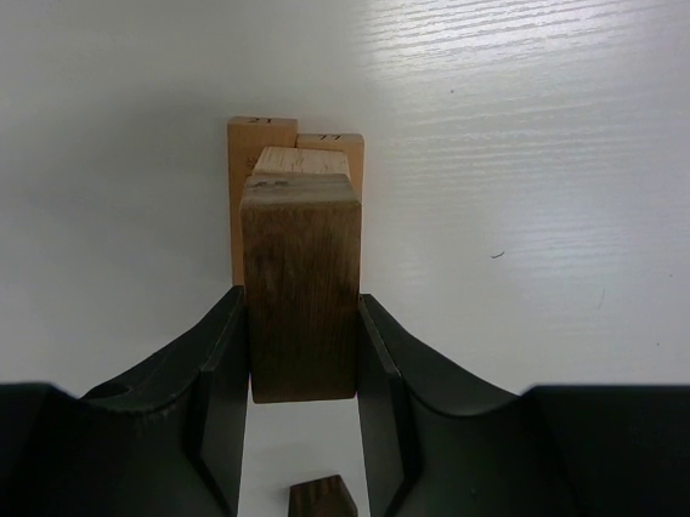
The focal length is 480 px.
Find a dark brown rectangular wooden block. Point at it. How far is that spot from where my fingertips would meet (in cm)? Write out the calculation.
Where the fingertips would meet: pixel (301, 301), depth ≈ 14.9 cm
Dark brown rectangular wooden block: pixel (299, 219), depth ≈ 11.8 cm
Ahead = object depth - fingertip depth = 11.8 - 14.9 = -3.1 cm
Right of the fingertips ≈ 0.0 cm
Down from the fingertips ≈ -2.5 cm
Distance = √(ahead² + right² + down²) = √((-3.1)² + 0.0² + (-2.5)²) = 4.0 cm
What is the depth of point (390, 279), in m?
0.21
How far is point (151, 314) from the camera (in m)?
0.22
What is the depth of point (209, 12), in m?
0.17
